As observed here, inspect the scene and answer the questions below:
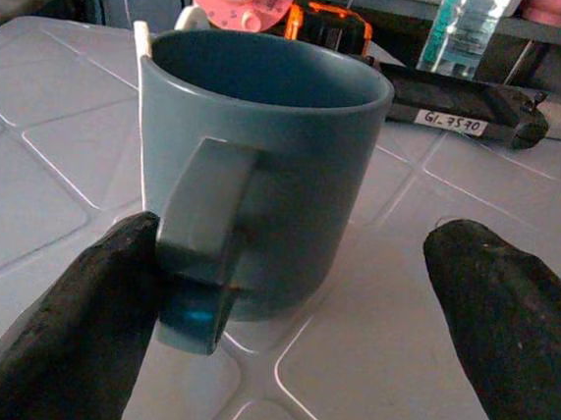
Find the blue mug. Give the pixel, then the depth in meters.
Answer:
[268,167], 0.097 meters

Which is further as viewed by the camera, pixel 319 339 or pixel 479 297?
pixel 319 339

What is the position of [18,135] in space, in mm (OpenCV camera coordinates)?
(-156, -44, 230)

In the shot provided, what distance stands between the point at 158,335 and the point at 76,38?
1.348 ft

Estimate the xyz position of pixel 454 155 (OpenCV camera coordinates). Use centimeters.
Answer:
(14.1, -4.4, 32.5)

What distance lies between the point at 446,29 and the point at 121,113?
14.25 inches

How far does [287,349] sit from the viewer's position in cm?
14.6

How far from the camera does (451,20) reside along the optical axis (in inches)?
17.09

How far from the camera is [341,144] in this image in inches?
4.04

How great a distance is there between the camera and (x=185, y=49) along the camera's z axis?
5.24 inches

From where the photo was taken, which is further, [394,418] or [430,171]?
[430,171]

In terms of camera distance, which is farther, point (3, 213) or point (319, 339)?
point (3, 213)

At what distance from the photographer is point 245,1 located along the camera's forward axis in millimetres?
411

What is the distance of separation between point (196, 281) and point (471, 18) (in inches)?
18.29

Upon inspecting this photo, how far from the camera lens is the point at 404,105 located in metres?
0.332

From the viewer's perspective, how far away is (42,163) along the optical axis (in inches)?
8.33

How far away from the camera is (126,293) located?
2.74 inches

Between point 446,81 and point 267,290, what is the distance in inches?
13.03
